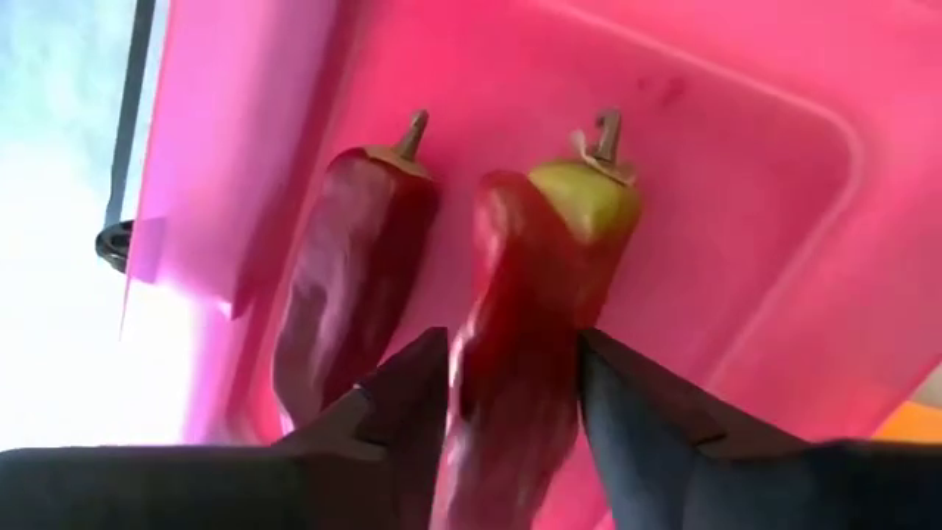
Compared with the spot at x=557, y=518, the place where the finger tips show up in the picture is higher.
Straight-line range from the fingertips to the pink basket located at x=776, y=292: 8.5cm.
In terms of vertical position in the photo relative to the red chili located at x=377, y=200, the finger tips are further down.
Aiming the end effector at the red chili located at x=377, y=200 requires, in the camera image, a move up.
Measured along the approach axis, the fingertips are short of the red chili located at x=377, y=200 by 5.0cm.
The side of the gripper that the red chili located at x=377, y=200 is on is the left.
